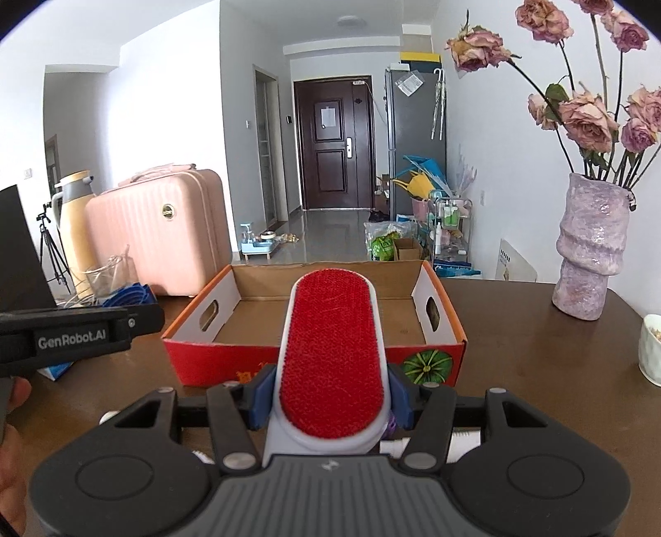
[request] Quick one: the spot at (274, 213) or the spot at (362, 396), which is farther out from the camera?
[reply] the spot at (274, 213)
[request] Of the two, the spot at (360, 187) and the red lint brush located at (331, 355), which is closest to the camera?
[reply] the red lint brush located at (331, 355)
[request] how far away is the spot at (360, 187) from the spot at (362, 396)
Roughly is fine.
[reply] 4.7 m
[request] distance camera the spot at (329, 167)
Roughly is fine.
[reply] 4.4 m
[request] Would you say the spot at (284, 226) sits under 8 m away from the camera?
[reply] yes
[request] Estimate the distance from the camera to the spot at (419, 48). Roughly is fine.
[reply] 2.5 m
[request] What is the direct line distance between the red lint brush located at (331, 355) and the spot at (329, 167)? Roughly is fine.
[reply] 4.7 m
